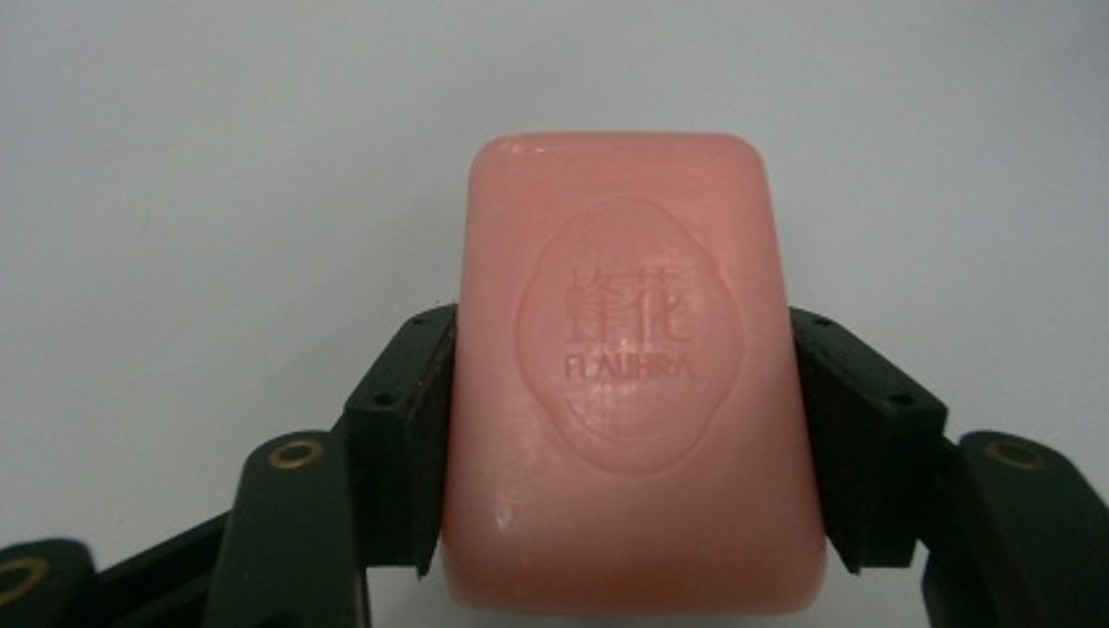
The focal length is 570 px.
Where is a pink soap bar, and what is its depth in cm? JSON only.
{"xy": [634, 506], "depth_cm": 7.4}
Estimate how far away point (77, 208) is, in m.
0.147
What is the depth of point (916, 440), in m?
0.067
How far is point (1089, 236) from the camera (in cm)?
14.2
